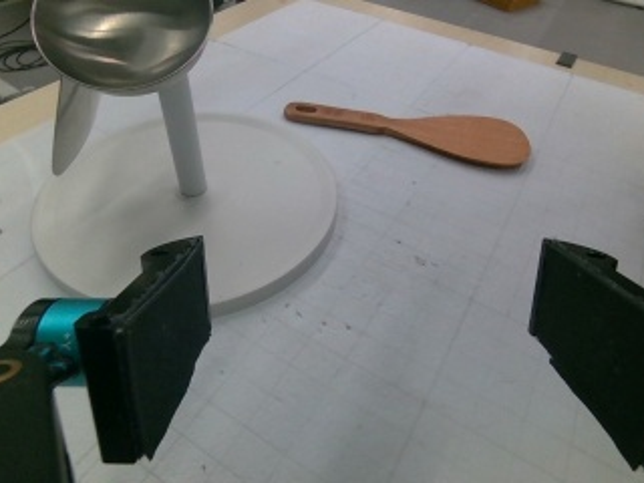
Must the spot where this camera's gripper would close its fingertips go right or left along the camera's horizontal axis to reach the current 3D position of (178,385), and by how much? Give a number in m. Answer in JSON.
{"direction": "left", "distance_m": 0.038}

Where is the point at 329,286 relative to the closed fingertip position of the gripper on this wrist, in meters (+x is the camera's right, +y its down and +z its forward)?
(-0.007, 0.021, 0.162)

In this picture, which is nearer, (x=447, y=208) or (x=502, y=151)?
(x=447, y=208)

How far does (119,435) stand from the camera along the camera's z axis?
0.068 m

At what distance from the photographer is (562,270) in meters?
0.087

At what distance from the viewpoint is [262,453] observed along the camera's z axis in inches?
8.12

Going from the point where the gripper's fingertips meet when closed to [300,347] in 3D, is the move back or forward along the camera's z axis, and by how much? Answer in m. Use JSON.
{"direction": "forward", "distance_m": 0.132}

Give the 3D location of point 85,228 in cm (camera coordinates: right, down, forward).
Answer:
(-15.4, -0.9, 28.5)

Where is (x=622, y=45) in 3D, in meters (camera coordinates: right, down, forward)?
(1.429, -0.933, 2.036)

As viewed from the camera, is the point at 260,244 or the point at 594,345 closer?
the point at 594,345

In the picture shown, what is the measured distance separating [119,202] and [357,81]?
0.277 meters

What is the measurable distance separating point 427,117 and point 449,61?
149 millimetres

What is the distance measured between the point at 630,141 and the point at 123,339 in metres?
0.490

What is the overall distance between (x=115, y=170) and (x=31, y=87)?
156.4 centimetres

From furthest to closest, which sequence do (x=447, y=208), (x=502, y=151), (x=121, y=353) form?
(x=502, y=151), (x=447, y=208), (x=121, y=353)

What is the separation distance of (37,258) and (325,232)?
7.26 inches

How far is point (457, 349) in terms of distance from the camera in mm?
250

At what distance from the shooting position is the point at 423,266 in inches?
11.47

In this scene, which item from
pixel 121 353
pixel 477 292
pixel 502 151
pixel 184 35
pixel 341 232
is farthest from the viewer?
pixel 502 151

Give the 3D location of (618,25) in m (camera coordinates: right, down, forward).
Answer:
(1.533, -1.118, 2.214)

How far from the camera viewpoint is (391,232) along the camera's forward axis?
12.26 inches

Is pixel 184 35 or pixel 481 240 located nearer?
pixel 184 35

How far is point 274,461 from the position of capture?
20.4 centimetres

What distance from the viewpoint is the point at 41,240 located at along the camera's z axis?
0.277m

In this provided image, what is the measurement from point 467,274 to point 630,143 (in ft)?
0.857

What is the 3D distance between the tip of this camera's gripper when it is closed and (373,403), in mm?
136

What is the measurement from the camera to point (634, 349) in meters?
0.068
